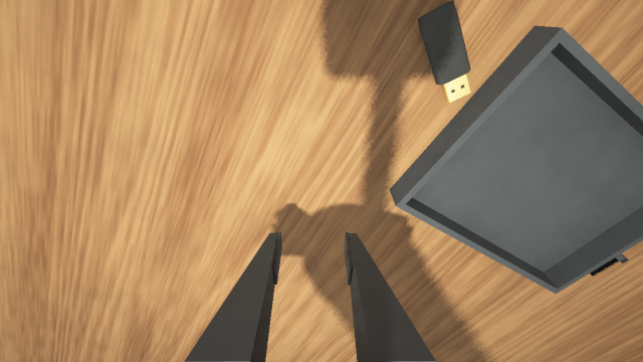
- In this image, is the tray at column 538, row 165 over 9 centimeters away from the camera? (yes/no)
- Yes.
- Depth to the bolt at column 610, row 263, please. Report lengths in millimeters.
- I'd say 227 millimeters.
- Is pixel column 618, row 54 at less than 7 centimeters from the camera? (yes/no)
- No.
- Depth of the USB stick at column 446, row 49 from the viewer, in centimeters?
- Depth: 14.3 centimeters.
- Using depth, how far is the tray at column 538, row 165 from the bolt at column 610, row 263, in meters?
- Estimated: 0.128 meters.
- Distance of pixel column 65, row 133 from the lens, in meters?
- Approximately 0.175 meters.
